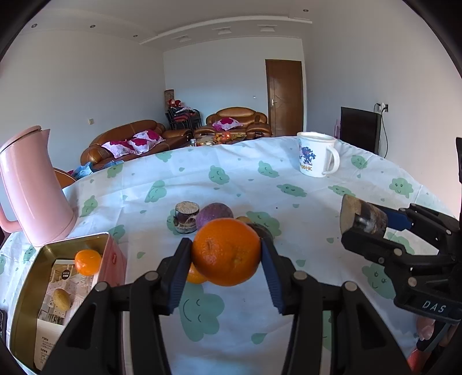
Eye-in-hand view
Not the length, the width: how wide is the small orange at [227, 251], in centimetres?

4.4

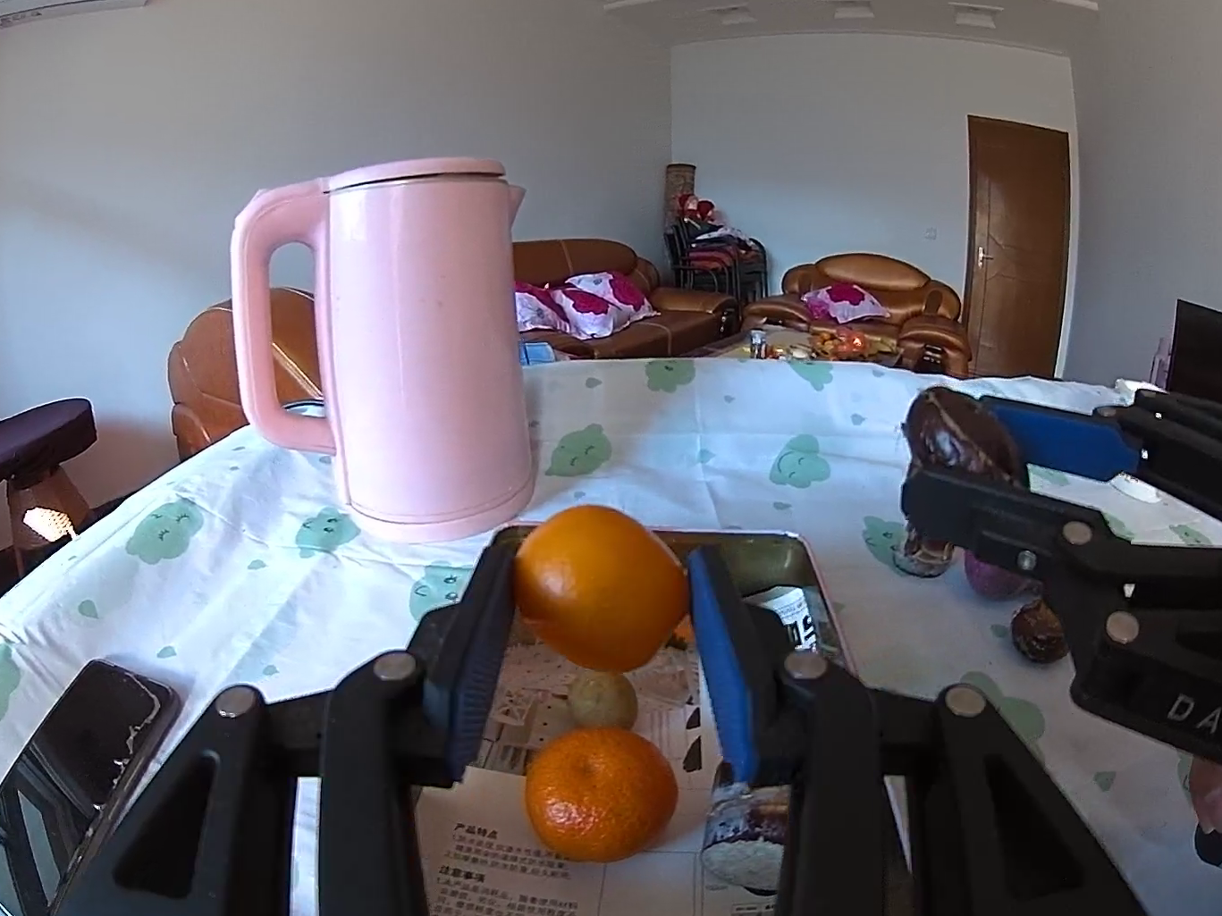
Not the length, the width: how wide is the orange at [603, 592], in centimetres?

3.7

